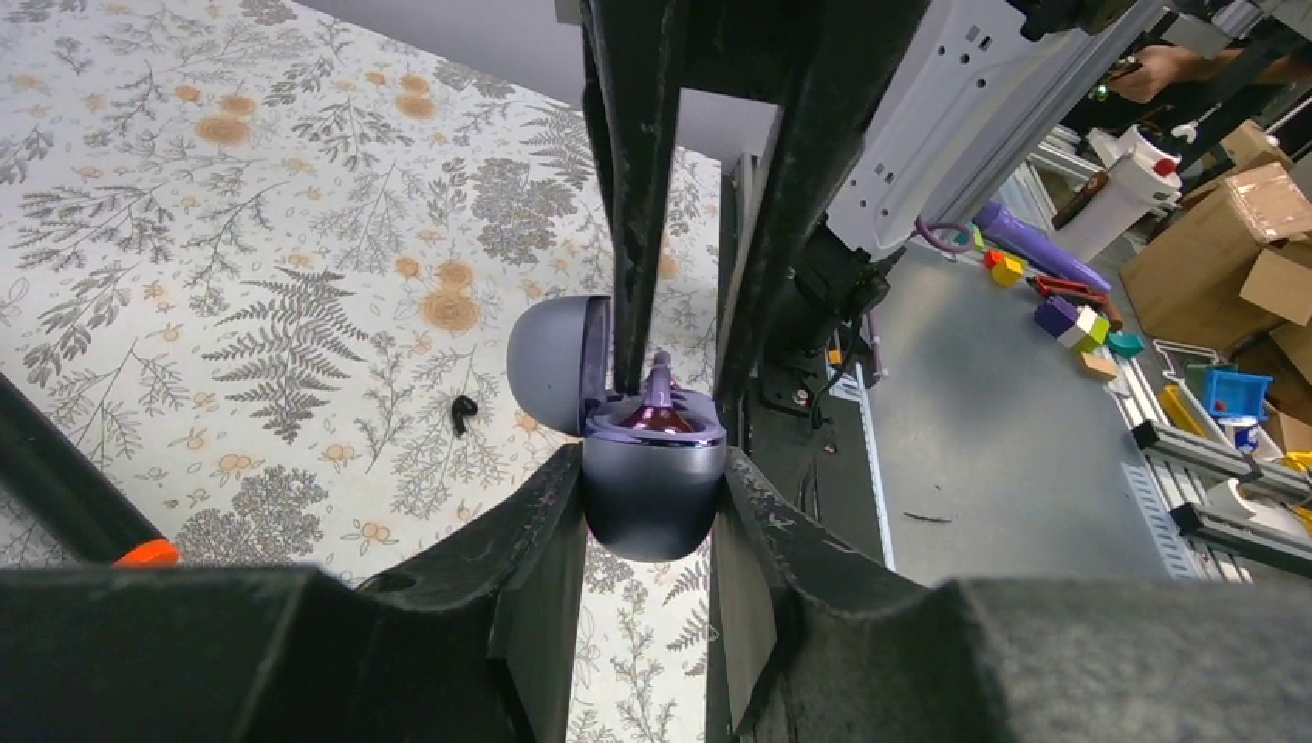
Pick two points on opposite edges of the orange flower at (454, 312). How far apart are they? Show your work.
True size ≈ 4.5 cm
Endpoints: (424, 300), (476, 321)
Size in the image = sqrt((476 - 424)^2 + (321 - 300)^2) = 56 px
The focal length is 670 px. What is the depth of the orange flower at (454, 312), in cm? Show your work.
Distance from the camera = focal length * true size / size in the image = 670 * 4.5 / 56 = 53.8 cm
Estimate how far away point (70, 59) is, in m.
0.562
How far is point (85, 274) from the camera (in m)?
0.451
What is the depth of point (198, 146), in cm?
55.4
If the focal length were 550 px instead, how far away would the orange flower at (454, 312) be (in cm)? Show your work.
Distance from the camera = focal length * true size / size in the image = 550 * 4.5 / 56 = 44.2 cm
